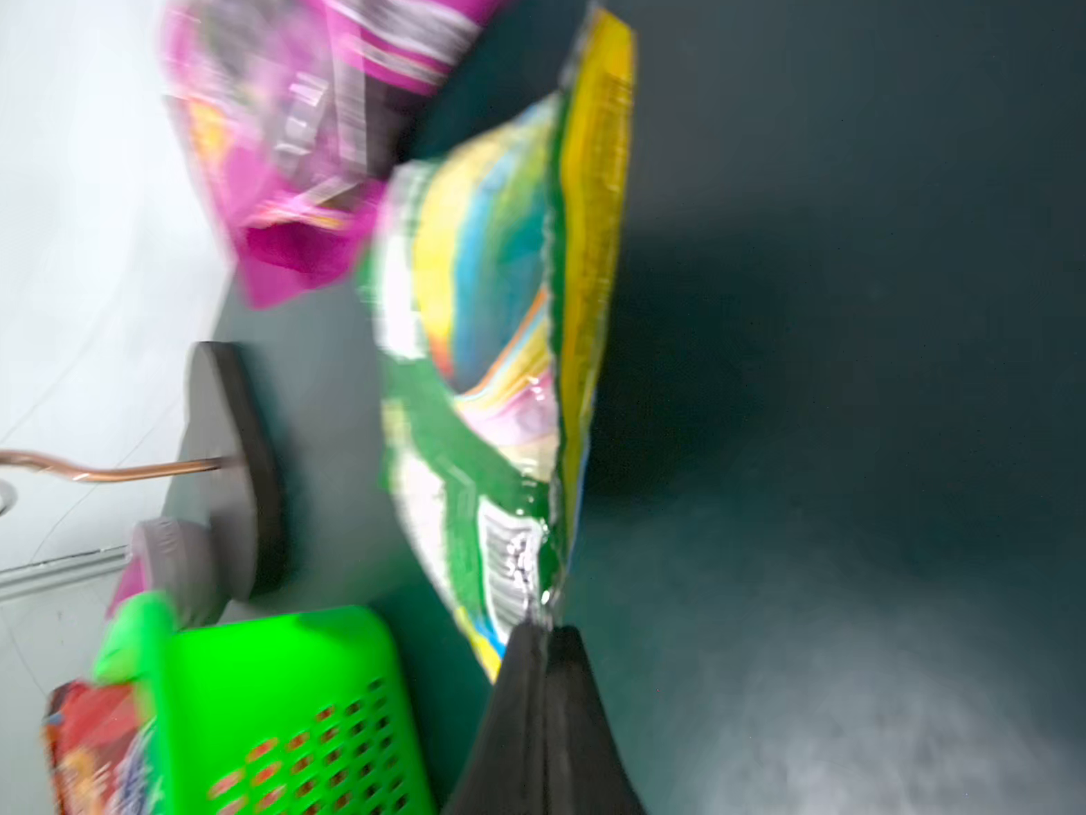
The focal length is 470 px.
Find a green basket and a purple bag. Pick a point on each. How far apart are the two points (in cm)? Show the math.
Green basket: at (278, 698), depth ~ 17.9 cm
Purple bag: at (306, 68), depth ~ 15.9 cm
Difference across the image ~ 21.4 cm
Depth difference = 17.9 - 15.9 = 2.0 cm
Distance = sqrt(difference across the image**2 + depth difference**2) = sqrt(21.4**2 + 2.0**2) = 21.5 cm
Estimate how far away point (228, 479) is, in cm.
36.0
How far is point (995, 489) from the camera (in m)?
0.087
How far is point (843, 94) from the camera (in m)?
0.100
